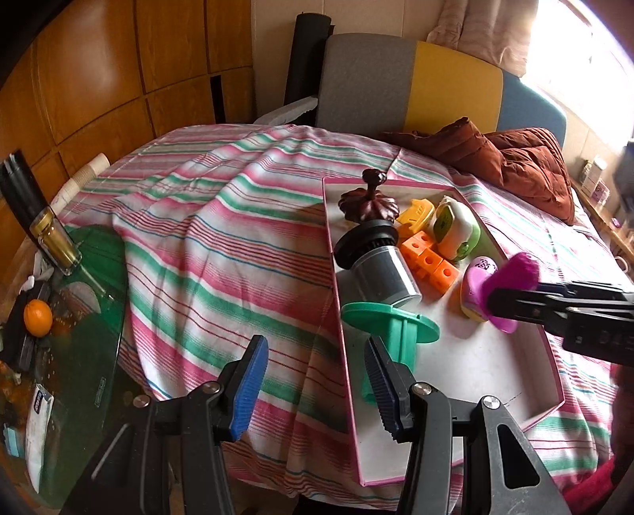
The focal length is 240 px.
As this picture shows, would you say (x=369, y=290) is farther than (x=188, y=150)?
No

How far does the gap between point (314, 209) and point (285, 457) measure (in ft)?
0.846

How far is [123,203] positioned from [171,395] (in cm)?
34.2

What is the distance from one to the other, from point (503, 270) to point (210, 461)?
0.592ft

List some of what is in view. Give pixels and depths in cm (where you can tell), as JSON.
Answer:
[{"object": "orange", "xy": [38, 317]}, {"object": "striped bedspread", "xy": [222, 237], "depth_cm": 25.8}, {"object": "bottle", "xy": [48, 226]}]

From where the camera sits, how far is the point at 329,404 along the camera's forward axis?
14.7 centimetres

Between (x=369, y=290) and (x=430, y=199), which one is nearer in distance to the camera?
(x=369, y=290)

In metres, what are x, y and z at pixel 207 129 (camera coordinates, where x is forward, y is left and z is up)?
(0.545, 0.304, 0.417)

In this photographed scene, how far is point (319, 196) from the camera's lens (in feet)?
1.010

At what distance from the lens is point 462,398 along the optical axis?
14.5 cm

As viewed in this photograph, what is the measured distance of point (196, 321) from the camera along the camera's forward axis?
0.185 m

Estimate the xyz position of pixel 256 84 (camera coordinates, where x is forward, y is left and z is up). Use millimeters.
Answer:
(1057, 342, 1115)

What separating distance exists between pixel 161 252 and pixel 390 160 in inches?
15.27

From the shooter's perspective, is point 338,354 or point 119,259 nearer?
point 338,354

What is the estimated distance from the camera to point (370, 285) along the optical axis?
17.2 cm

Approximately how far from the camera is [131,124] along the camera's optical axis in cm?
54.0

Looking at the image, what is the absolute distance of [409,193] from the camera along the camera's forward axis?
0.289m

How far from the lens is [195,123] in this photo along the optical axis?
0.827m
